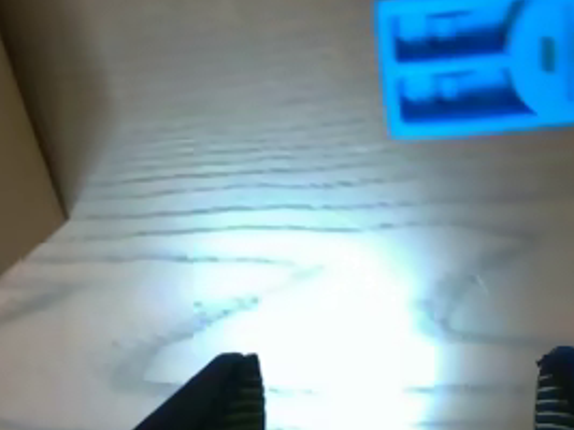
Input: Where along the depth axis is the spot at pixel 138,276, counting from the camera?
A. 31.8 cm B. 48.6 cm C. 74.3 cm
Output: A
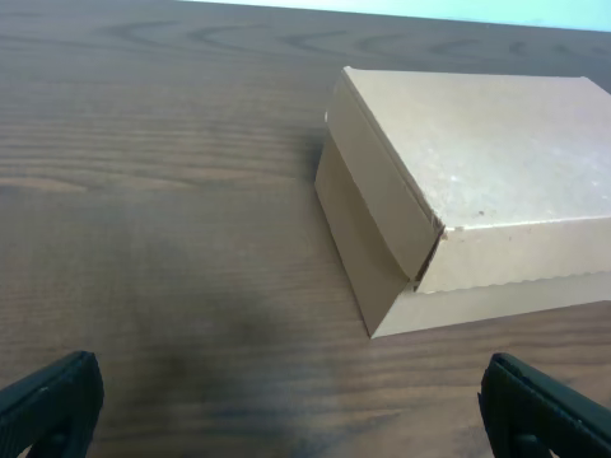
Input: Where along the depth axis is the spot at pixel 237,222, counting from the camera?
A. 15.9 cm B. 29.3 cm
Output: B
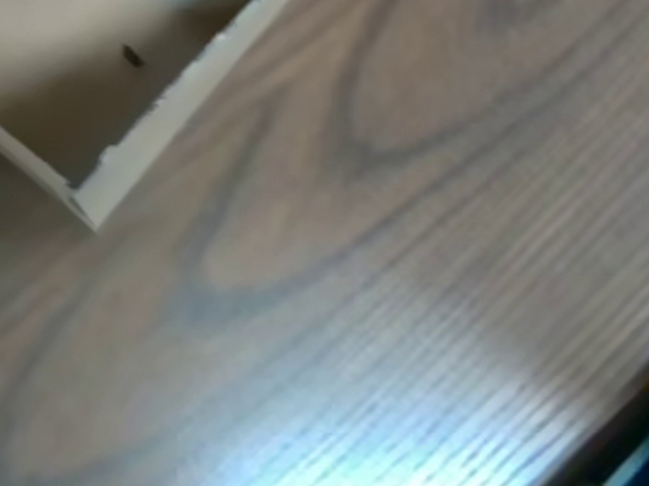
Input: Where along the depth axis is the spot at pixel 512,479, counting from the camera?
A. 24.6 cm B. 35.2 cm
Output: B
